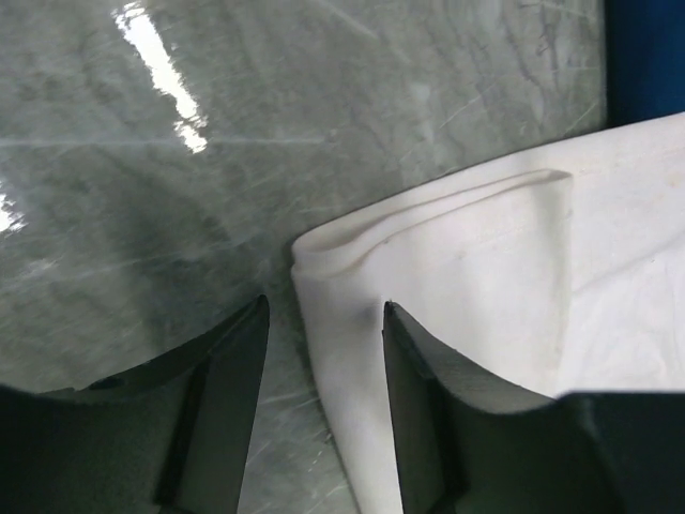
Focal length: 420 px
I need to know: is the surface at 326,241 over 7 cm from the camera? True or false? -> true
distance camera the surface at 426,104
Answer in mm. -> Roughly 160 mm.
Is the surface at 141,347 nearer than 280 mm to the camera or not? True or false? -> true
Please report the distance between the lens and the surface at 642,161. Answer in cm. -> Approximately 19.1 cm.
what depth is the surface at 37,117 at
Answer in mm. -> Looks like 110 mm.
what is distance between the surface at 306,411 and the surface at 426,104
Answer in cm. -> The distance is about 13.2 cm.
